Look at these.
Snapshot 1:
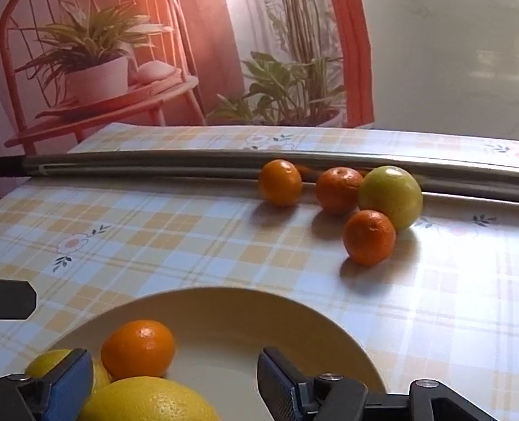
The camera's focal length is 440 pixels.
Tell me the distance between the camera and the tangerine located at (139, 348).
About 215 millimetres.
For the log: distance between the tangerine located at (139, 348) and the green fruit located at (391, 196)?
Just about 194 millimetres.
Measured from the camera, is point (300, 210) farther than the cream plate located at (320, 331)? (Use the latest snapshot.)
Yes
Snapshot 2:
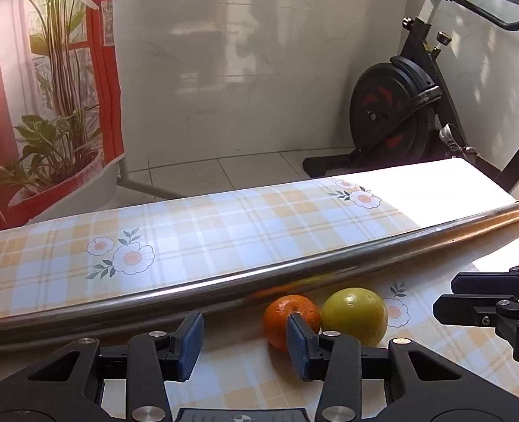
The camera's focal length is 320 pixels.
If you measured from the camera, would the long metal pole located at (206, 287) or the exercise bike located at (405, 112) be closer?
The long metal pole is in front.
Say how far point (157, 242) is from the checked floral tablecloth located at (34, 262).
Looks like 127 millimetres.
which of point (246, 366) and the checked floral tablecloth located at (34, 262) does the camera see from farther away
It would be the checked floral tablecloth located at (34, 262).
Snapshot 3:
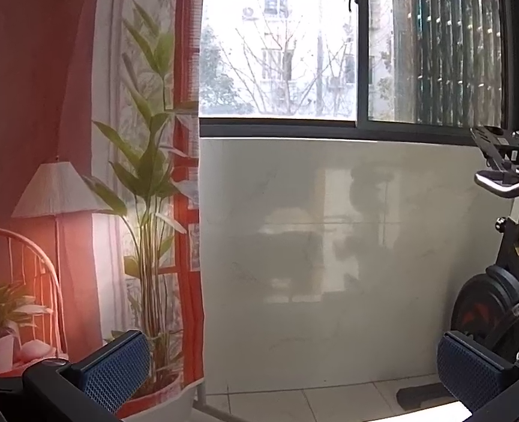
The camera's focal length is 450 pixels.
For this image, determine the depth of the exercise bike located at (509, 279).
1291 millimetres or so.
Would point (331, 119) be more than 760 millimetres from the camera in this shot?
Yes
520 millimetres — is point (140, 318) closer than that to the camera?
No
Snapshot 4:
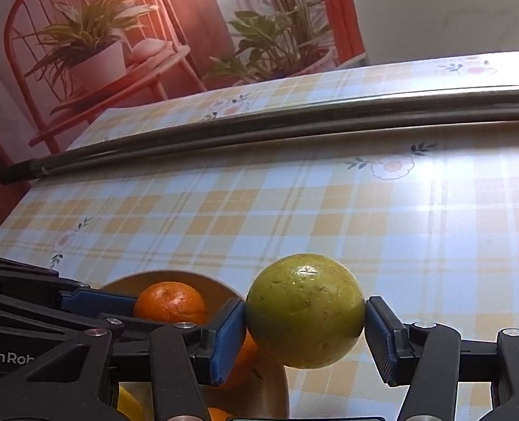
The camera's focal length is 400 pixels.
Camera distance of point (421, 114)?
I'd estimate 292 millimetres.
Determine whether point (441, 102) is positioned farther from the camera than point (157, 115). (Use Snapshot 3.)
Yes
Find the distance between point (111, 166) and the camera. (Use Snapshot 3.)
The camera is 1111 millimetres from point (111, 166).
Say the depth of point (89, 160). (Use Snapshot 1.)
488 millimetres from the camera.
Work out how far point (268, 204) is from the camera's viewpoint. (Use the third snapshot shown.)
Looks like 1596 millimetres.
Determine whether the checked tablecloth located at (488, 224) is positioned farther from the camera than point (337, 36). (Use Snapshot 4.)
No
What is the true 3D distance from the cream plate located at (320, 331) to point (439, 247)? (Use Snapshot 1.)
roughly 133 millimetres
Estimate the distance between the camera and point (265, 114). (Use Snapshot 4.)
Its depth is about 356 millimetres.
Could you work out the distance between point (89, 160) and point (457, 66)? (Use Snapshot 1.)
Around 1185 millimetres, point to point.
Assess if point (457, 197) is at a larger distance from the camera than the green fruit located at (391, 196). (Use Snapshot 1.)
Yes
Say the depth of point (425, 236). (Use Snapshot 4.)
229 millimetres from the camera.
